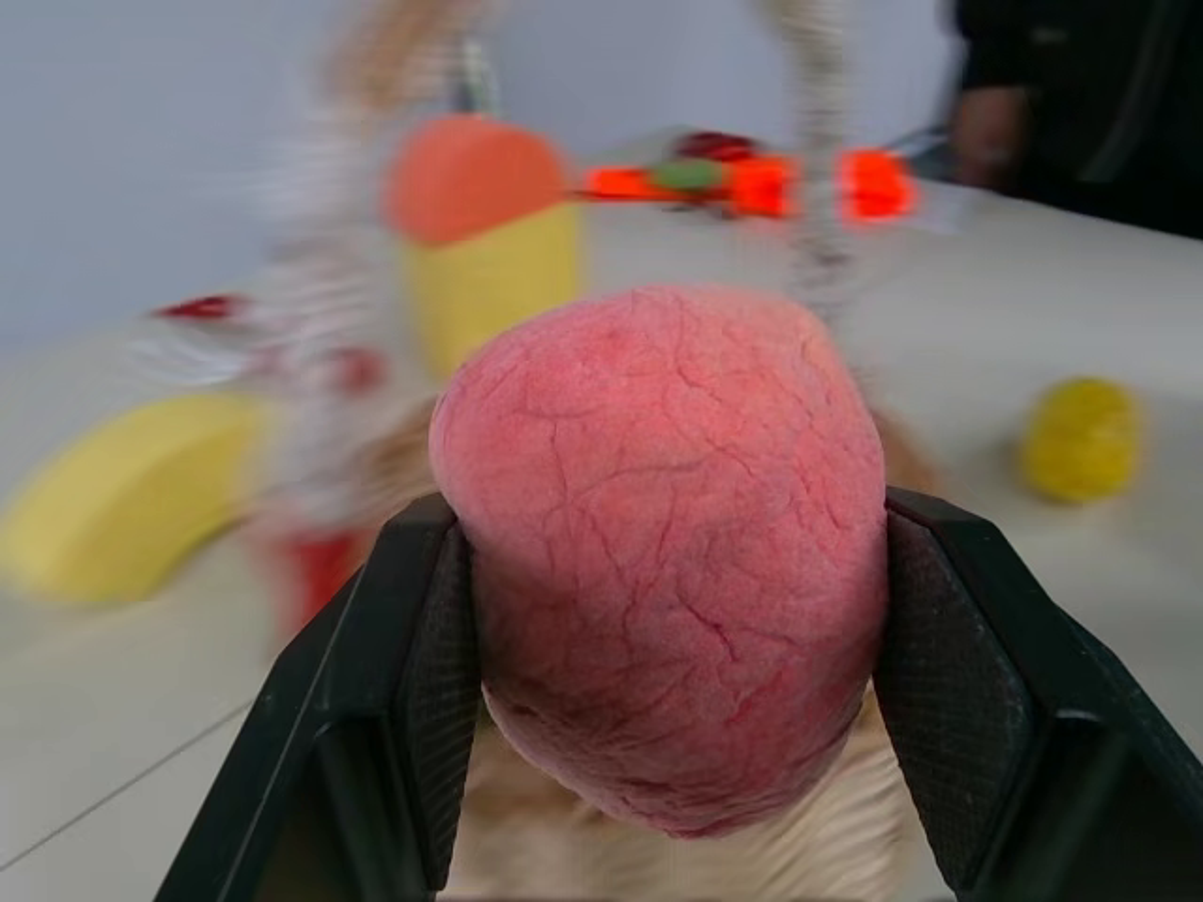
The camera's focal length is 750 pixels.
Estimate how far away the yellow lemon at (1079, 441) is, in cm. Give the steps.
True size ≈ 5.9 cm
Opposite edges: (1079, 378), (1079, 504)
Apparent size = 504 − 378 = 126 px
Distance from the camera = focal length × true size / apparent size = 750 × 5.9 / 126 = 35.1 cm
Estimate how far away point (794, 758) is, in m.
0.081
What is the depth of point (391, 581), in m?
0.071
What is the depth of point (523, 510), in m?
0.079
